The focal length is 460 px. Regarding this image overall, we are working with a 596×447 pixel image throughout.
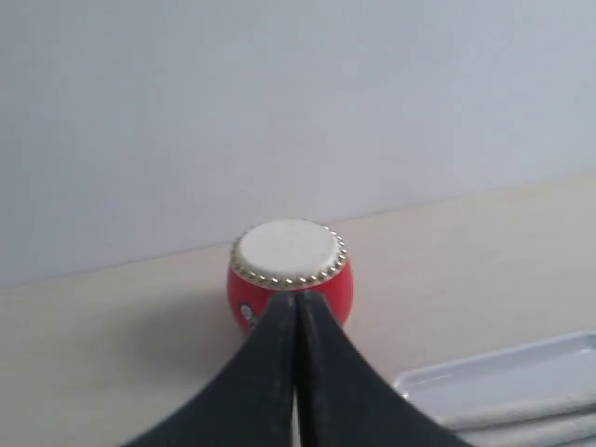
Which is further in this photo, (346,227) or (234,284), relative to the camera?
(346,227)

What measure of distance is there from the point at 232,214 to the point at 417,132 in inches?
11.87

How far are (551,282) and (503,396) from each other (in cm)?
20.7

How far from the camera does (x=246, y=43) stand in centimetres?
55.2

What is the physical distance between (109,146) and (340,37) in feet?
1.04

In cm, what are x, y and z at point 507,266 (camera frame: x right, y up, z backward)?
(27.6, -8.4, -60.4)

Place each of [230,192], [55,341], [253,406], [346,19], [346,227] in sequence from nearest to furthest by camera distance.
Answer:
[253,406]
[55,341]
[346,19]
[230,192]
[346,227]

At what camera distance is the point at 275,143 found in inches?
24.59

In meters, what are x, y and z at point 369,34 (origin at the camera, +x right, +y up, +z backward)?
(0.094, 0.217, -0.596)

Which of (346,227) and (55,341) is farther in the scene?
(346,227)

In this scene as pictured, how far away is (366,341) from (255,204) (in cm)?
25.7

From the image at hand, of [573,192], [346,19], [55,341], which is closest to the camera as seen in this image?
[55,341]

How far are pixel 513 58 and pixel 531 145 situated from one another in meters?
0.17

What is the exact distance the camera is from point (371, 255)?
636mm

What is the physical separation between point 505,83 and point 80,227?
63.8 centimetres

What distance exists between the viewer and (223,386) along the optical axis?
0.243ft

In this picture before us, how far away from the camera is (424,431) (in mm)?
62

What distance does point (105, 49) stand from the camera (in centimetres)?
51.0

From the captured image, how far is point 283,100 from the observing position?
59.9 cm

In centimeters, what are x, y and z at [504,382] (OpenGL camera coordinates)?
(19.9, -17.2, -44.4)

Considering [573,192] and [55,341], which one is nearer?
[55,341]

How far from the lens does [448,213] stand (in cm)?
73.1

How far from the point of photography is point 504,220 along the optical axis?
0.71m
